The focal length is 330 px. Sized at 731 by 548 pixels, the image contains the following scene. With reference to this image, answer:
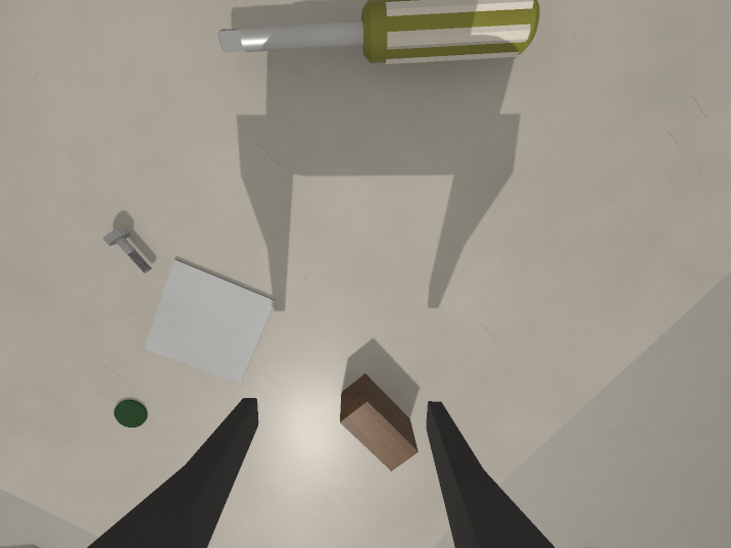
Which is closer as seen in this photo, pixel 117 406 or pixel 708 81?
pixel 708 81

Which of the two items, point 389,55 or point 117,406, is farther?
point 117,406

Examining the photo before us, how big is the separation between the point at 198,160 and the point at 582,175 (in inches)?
8.39

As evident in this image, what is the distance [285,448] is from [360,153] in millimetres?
198

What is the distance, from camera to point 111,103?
169mm

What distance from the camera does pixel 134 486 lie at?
9.02 inches

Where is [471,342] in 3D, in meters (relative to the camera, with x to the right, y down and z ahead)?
(0.068, 0.044, 0.211)

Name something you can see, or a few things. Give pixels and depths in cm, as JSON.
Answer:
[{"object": "screwdriver", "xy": [408, 31], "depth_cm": 14.5}, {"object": "bolt", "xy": [123, 241], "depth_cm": 17.9}, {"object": "tile", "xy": [208, 321], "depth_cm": 19.8}, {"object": "block", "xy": [377, 422], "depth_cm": 18.9}, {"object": "coin", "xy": [131, 413], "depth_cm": 21.2}]

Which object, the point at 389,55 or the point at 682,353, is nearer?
the point at 389,55

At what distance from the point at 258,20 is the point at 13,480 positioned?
0.331 m

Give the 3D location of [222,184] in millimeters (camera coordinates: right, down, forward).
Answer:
(-79, -49, 181)

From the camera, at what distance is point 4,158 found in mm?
173

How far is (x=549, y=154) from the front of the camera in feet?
0.602

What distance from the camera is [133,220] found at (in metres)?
0.184

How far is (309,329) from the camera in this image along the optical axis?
0.671 ft

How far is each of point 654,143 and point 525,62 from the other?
0.088 metres

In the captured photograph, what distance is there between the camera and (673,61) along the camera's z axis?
17.4cm

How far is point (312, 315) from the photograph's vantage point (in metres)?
0.202
